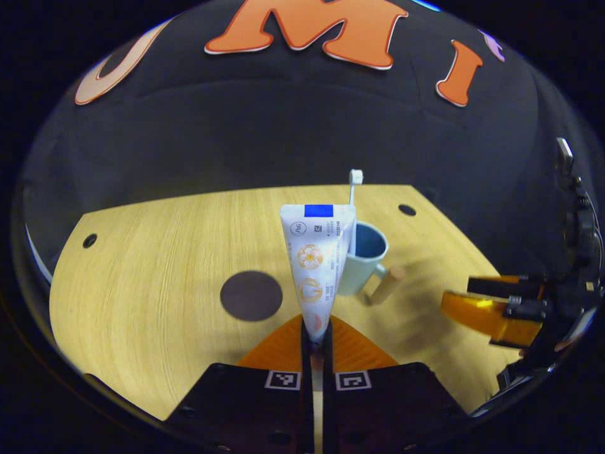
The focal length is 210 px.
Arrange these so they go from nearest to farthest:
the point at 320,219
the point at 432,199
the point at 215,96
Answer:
the point at 320,219 → the point at 215,96 → the point at 432,199

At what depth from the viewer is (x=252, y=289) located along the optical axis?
0.29m

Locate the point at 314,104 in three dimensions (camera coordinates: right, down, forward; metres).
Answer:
(0.020, -0.286, 0.343)

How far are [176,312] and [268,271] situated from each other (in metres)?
0.18

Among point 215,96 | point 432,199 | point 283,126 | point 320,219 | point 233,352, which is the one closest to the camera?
point 320,219

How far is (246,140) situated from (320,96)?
186mm

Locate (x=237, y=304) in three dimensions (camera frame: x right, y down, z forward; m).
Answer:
(-0.099, 0.130, 0.271)

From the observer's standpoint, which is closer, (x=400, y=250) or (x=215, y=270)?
(x=215, y=270)

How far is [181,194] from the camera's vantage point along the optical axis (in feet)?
1.43

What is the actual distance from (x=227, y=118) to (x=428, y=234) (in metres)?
0.55

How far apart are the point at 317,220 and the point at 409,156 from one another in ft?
1.90

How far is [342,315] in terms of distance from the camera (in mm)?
264

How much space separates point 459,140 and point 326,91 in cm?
51.2

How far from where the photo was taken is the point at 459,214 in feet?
2.40

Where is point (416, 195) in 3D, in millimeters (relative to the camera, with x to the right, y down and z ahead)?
(374, -119, 580)

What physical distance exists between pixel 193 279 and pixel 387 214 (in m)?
0.46

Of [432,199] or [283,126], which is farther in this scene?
[432,199]

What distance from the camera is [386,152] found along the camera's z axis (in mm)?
482

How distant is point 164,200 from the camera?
1.426 ft

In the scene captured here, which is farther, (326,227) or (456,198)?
(456,198)

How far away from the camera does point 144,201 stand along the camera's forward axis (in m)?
0.41

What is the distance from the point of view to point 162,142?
31.5cm

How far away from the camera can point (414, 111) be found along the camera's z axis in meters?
0.38
